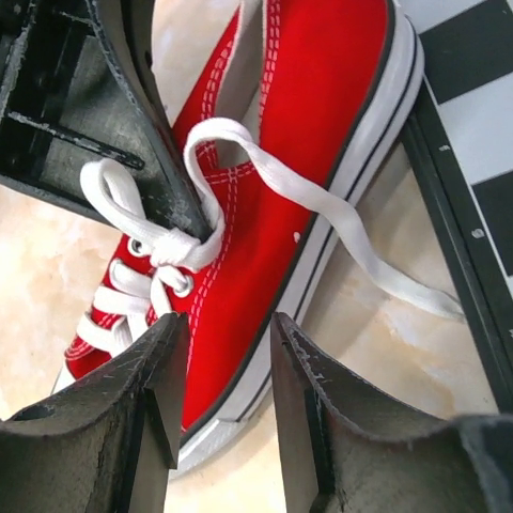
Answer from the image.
If the shoe at [342, 52] were shoved straight toward the white shoelace at [172, 250], which way would it slide in the camera's view, right or left? Answer: left
From the camera's view, to catch the white shoelace at [172, 250] before it topples sideways into the shoe at [342, 52], put the support on its left or right side? Answer: right
